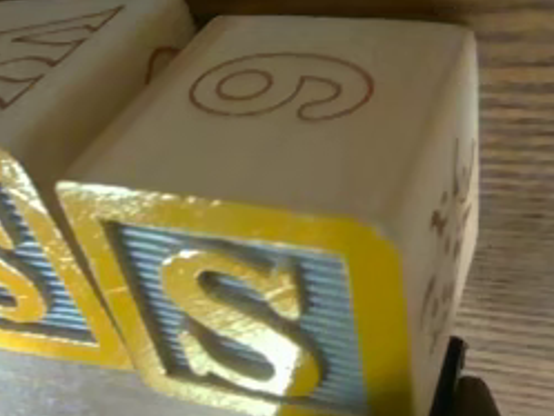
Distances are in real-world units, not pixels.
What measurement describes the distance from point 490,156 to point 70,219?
0.046 metres

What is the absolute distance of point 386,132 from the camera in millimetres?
59

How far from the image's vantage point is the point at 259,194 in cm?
5.6

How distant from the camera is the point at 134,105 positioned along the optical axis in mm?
70

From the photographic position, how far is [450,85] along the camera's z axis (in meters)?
0.064

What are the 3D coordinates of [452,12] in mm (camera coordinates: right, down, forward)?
(18, -20, 71)

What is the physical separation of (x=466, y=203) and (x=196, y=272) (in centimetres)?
3.0

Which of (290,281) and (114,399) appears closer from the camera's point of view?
(290,281)

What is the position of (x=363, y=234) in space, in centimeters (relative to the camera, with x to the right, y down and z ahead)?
(0.6, 0.2, 5.3)

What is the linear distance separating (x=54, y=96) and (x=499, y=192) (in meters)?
0.050

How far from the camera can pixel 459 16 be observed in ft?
0.234

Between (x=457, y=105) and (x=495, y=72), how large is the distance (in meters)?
0.010

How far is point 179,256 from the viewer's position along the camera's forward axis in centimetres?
6.2

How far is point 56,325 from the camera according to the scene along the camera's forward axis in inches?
3.19

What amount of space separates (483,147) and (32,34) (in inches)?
2.05

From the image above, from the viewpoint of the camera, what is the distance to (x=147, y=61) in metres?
0.077

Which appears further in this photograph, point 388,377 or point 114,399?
point 114,399

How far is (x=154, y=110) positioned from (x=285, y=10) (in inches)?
0.82

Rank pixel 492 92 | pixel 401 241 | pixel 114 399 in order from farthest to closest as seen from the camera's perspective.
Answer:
pixel 114 399, pixel 492 92, pixel 401 241

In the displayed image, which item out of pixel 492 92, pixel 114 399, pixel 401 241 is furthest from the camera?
pixel 114 399

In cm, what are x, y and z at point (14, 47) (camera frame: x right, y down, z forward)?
(-2.8, -1.7, 8.0)

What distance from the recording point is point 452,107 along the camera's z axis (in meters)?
0.065

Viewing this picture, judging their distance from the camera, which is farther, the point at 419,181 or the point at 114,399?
the point at 114,399
